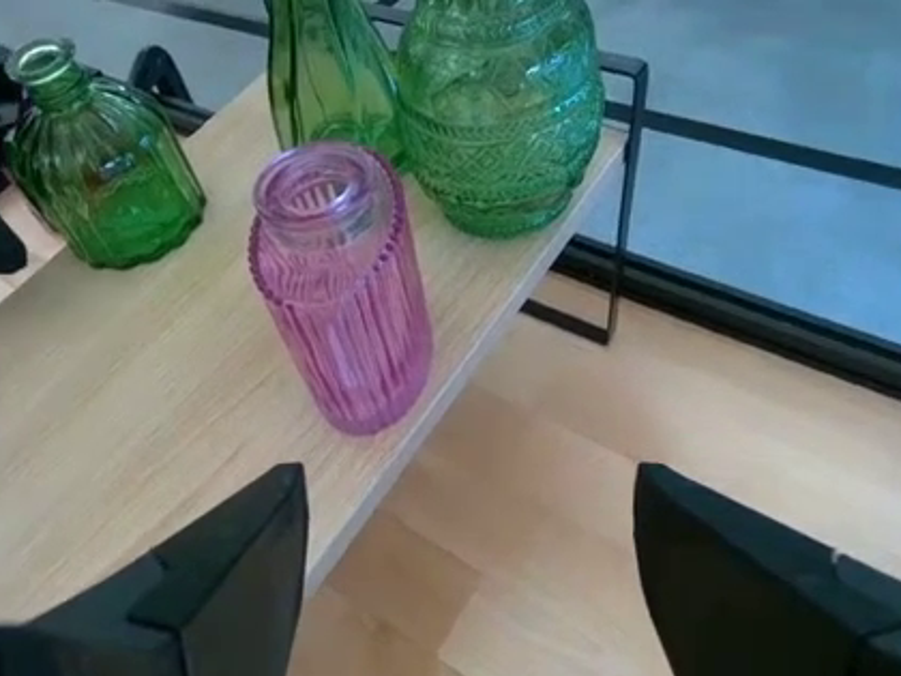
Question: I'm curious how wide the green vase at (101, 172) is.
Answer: Something like 6.5 cm.

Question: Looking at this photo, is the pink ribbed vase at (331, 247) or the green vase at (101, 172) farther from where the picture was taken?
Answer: The green vase, by depth.

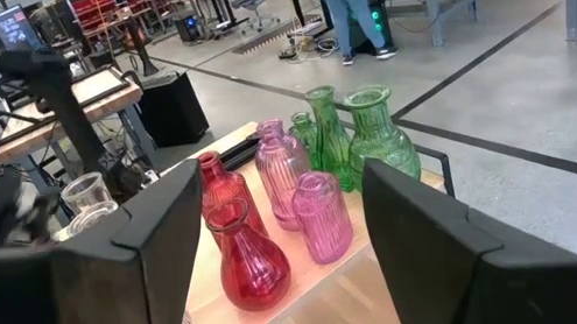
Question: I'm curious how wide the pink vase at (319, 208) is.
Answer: Something like 4.9 cm.

